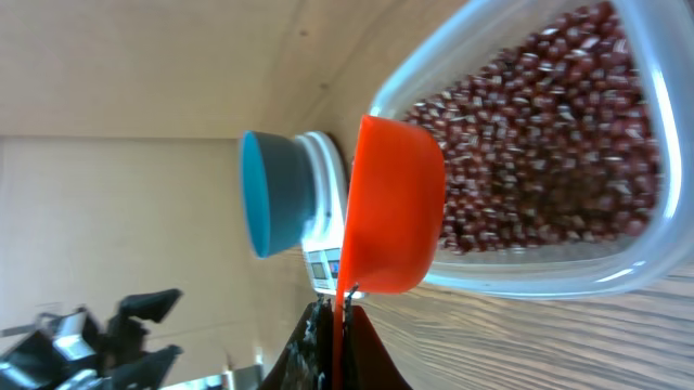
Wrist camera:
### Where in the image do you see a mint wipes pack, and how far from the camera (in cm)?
I don't see the mint wipes pack anywhere in the frame.

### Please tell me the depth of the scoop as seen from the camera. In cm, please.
~9.7 cm

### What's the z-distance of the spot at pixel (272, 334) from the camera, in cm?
~92.4 cm

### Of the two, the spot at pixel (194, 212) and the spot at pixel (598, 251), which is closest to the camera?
The spot at pixel (598, 251)

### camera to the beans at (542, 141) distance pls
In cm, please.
~15.6 cm

